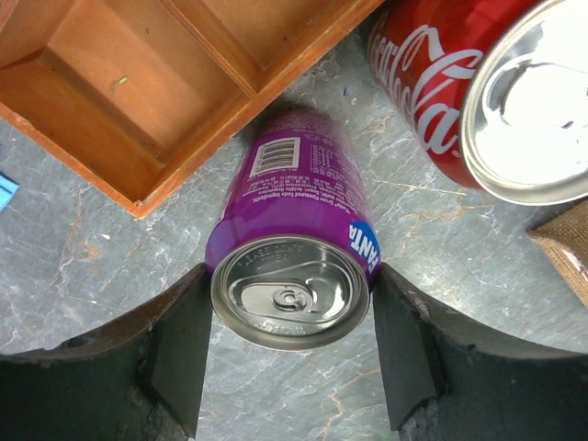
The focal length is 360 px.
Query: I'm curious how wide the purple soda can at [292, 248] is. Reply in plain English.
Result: Measured across, the purple soda can at [292, 248] comes to 61 mm.
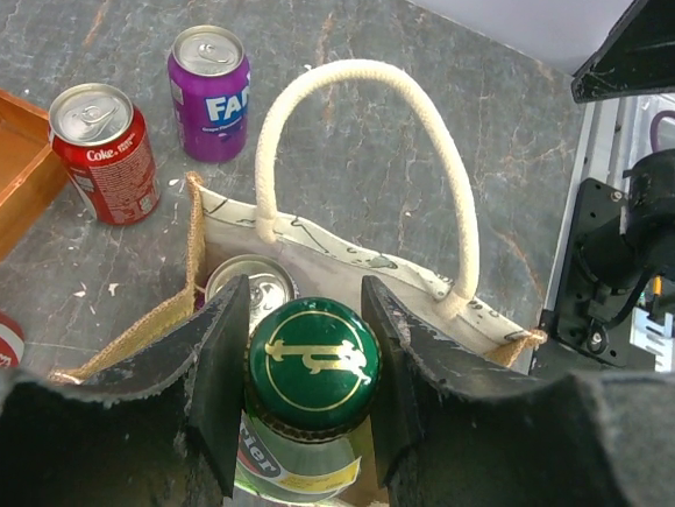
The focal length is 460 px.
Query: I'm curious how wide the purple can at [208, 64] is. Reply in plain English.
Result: Measured across, the purple can at [208, 64] comes to 60 mm.
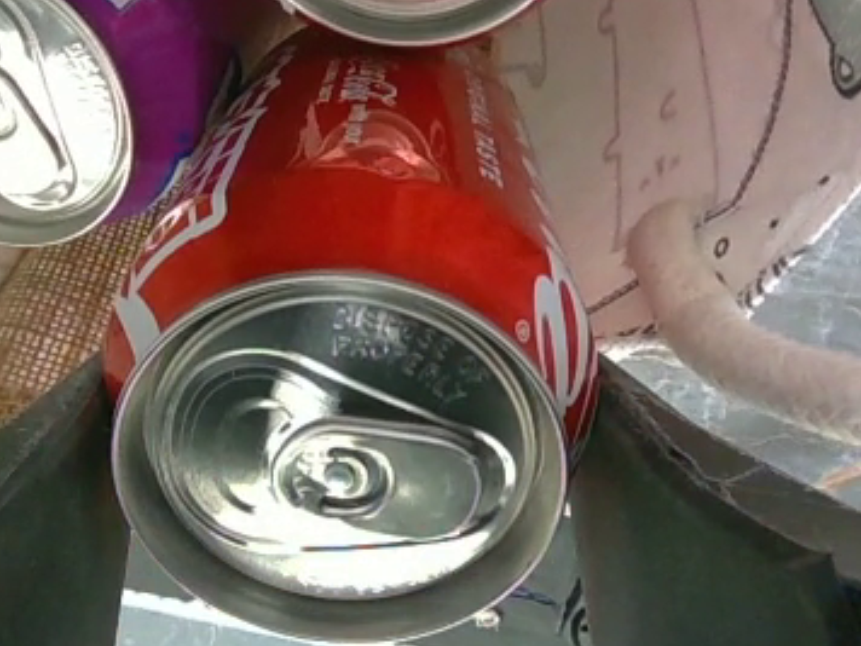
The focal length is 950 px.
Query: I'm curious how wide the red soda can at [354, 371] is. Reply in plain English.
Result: Measured across, the red soda can at [354, 371] comes to 60 mm.
